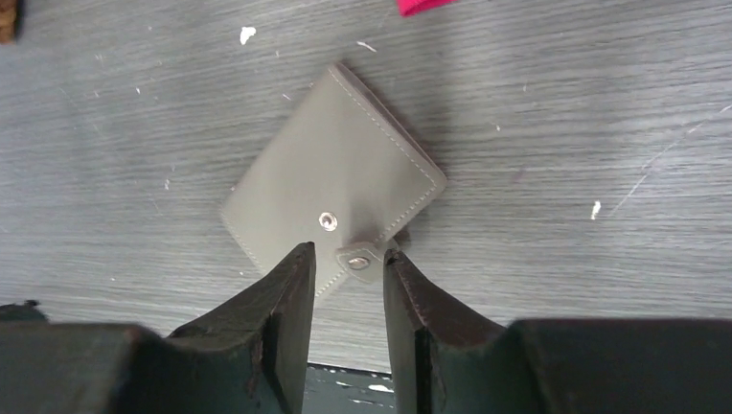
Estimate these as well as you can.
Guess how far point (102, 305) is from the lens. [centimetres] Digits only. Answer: 30.5
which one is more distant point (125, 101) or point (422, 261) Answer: point (125, 101)
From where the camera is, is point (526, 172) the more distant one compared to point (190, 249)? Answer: No
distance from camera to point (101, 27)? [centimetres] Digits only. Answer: 23.6
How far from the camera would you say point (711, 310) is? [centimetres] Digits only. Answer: 17.5
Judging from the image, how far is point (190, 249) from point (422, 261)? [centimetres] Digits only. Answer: 14.9
